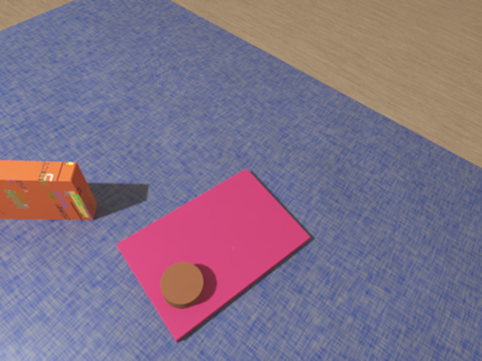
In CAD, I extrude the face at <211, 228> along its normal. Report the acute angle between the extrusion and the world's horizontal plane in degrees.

About 90°.

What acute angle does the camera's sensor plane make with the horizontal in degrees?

About 35°.

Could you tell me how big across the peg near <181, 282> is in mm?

About 31 mm.

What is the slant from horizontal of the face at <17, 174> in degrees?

About 0°.

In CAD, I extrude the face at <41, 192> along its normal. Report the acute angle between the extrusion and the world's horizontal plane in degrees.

About 0°.

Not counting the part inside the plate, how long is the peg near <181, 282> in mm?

About 14 mm.

